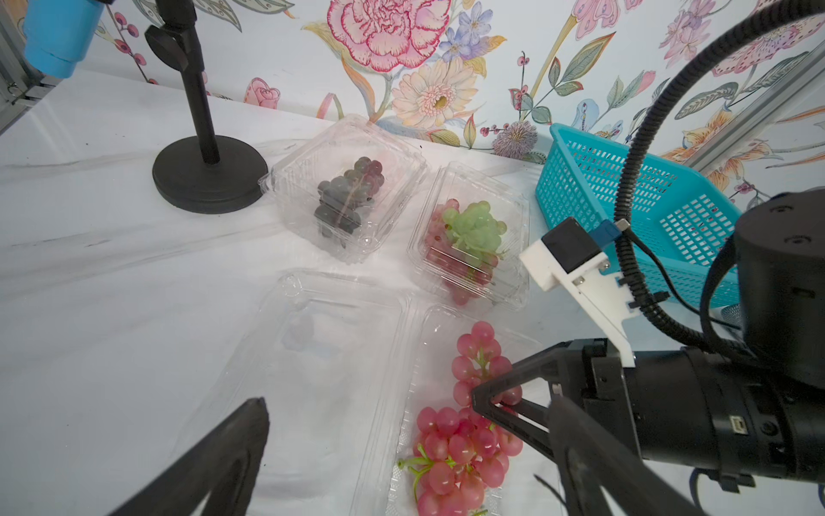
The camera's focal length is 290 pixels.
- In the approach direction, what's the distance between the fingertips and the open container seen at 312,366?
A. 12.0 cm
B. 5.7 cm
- A
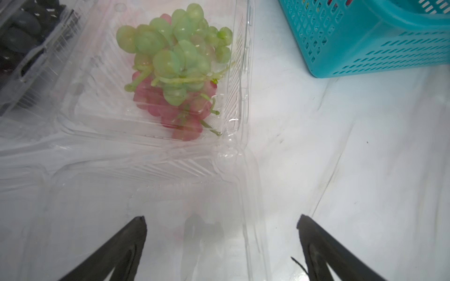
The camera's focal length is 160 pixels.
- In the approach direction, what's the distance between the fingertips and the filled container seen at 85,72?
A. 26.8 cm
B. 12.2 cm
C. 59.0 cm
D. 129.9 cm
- B
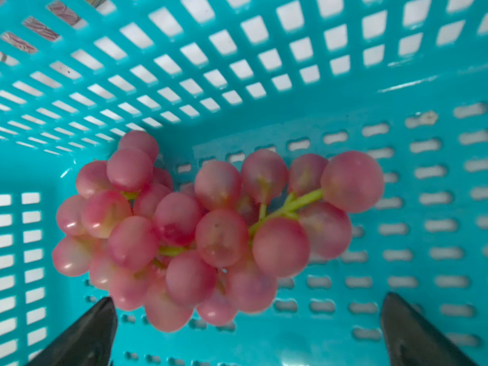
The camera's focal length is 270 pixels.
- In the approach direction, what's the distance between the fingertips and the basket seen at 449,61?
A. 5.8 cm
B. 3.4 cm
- B
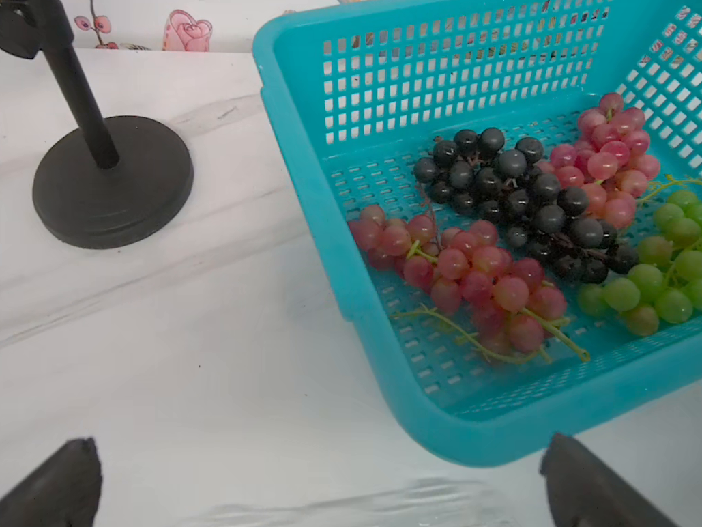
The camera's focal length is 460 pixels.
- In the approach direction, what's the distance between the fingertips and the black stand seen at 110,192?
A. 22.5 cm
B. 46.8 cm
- A
